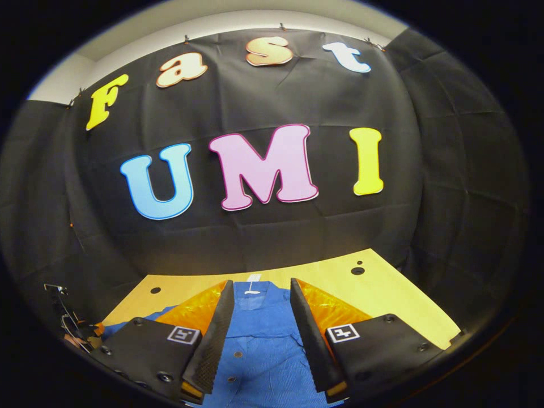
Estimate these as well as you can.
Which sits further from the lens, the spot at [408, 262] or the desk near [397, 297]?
The spot at [408, 262].

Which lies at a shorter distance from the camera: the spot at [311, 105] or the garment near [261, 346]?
The garment near [261, 346].

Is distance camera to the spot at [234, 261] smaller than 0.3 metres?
No.

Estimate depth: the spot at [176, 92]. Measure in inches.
20.5 inches.

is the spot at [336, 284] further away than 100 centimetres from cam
No.

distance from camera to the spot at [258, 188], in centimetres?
63.6 centimetres.

